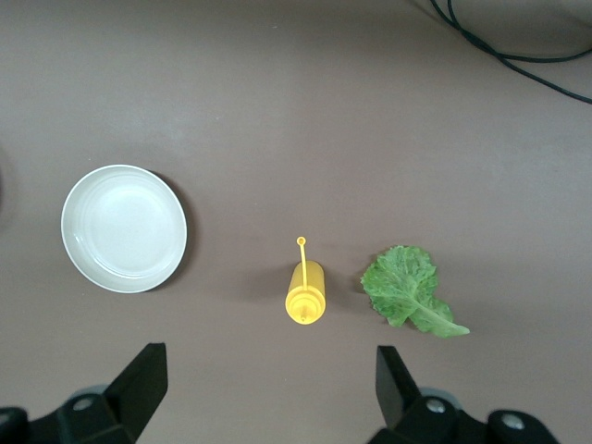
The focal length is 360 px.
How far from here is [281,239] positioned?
558 millimetres

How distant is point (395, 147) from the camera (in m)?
0.53

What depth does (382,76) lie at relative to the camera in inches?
20.47

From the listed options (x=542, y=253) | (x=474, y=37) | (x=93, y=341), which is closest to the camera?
(x=474, y=37)

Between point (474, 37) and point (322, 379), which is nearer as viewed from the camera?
point (474, 37)

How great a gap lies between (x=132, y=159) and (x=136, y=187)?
4.4 centimetres

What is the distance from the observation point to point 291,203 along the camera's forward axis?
1.806 ft

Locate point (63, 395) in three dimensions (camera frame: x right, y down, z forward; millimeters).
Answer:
(-405, 296, 611)

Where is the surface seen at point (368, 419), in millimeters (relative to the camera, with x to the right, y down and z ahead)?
(116, 323, 586)

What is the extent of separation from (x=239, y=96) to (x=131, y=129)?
175 millimetres

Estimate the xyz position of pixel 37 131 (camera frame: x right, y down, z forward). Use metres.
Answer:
(-0.412, -0.145, 0.559)

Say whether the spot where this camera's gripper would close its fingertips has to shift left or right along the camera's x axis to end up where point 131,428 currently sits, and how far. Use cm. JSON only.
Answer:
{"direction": "left", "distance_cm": 4.5}

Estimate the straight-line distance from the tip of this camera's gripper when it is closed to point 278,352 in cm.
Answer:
44.4

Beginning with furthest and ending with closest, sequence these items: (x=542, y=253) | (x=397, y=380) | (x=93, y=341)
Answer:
(x=93, y=341)
(x=542, y=253)
(x=397, y=380)

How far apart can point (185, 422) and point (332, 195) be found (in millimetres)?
457

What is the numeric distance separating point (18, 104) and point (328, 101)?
1.586ft

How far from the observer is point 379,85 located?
52.2 centimetres

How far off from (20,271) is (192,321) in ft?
0.98

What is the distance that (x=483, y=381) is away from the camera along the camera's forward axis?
0.57 m

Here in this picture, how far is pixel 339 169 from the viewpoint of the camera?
1.771 feet

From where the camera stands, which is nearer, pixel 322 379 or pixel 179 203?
pixel 179 203

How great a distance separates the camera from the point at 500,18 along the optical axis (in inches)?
19.72

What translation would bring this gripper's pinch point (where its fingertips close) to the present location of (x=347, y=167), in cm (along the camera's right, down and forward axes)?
(8.4, -14.4, 37.5)

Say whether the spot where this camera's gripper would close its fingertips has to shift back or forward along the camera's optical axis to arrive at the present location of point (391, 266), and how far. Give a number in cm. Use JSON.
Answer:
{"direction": "forward", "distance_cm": 37.7}

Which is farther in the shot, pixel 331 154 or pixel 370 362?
pixel 370 362

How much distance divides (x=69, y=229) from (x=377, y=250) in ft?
1.57

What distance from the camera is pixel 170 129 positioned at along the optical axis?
0.55 meters
